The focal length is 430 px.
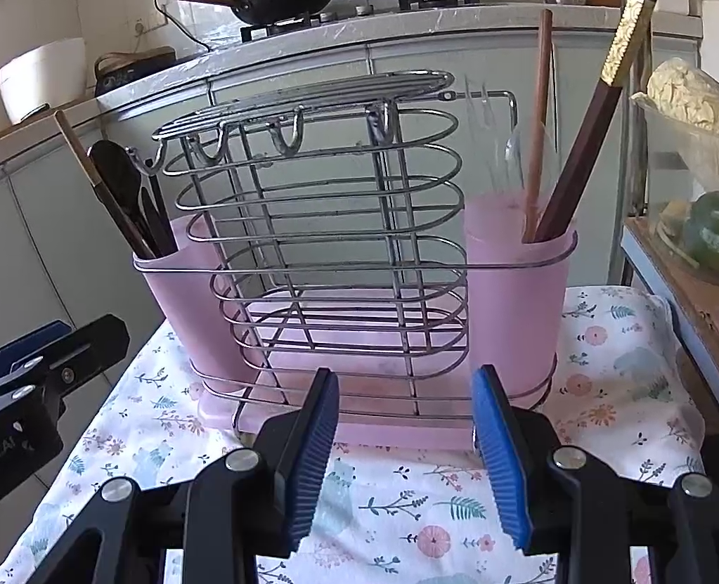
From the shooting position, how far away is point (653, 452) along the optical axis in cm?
22.7

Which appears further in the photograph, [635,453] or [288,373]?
[288,373]

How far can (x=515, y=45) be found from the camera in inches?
29.58

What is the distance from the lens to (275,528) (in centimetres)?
7.0

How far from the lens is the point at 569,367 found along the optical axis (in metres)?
0.316

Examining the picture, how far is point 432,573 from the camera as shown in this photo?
21.2cm

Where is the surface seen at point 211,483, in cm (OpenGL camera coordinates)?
(-2.9, -3.7, -7.5)

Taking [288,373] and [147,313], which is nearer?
[288,373]

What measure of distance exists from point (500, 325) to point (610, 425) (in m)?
0.131

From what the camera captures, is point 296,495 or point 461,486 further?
point 461,486

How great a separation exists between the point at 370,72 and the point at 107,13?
1352mm

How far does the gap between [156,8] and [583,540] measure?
6.105 feet

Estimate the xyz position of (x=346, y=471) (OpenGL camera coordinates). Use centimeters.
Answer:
(-1.1, -12.6, -28.6)

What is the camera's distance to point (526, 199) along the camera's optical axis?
21.4 centimetres

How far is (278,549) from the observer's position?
0.070m

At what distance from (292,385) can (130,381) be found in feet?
0.690

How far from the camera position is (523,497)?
0.071m

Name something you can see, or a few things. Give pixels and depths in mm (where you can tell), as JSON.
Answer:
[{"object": "worktop", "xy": [412, 552], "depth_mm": 227}, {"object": "utensil rack", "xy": [341, 249]}]
